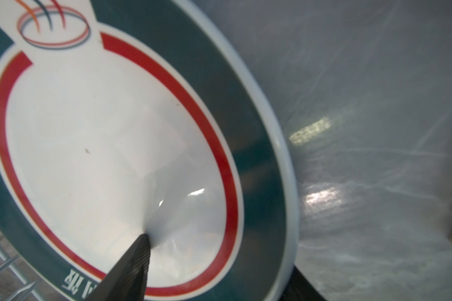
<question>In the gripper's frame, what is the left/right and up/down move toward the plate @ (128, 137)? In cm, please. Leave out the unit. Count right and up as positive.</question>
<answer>(-3.5, 5.6)</answer>
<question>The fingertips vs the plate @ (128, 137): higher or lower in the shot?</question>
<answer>lower</answer>
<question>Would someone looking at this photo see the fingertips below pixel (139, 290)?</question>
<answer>no</answer>
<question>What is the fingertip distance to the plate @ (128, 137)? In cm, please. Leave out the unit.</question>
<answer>6.7</answer>
